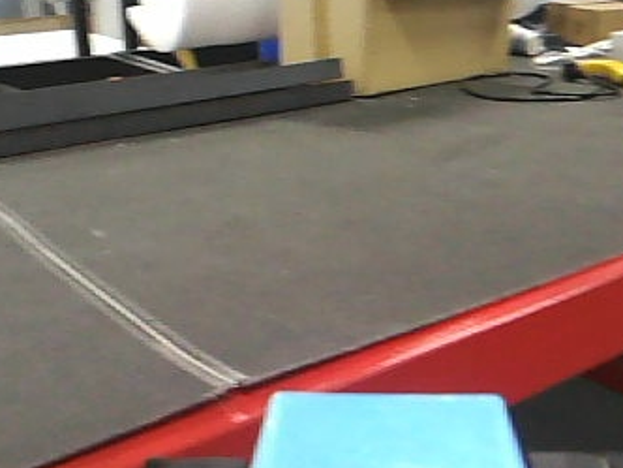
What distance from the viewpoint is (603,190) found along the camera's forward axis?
1.27 metres

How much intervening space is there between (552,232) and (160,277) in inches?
17.84

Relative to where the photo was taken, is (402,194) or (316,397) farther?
(402,194)

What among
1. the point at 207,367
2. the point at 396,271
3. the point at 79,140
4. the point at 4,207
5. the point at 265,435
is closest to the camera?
the point at 265,435

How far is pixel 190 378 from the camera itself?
74.4 centimetres

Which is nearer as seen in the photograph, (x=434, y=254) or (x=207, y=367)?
(x=207, y=367)

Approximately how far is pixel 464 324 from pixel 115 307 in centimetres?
31.9

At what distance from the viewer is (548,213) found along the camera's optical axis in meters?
1.14

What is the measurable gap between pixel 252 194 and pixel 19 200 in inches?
11.17

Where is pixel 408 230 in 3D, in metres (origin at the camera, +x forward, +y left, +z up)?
(1.050, -0.109, 0.004)

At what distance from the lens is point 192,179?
128.9 cm

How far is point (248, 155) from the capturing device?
4.786 feet

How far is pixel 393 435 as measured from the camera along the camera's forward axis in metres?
0.11

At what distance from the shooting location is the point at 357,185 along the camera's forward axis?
1249 millimetres

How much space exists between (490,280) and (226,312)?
0.26 m

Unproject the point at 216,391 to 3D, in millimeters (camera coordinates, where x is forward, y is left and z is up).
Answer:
(710, 72, -120)

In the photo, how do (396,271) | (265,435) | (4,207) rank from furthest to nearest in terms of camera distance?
(4,207), (396,271), (265,435)

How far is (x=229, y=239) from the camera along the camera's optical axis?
101.3 centimetres

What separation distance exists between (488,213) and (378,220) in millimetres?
142

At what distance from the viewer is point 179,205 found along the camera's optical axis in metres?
1.15

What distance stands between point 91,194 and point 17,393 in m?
0.49

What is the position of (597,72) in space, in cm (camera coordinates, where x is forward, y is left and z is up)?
(215.9, -66.8, 37.7)

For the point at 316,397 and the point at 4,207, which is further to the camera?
the point at 4,207
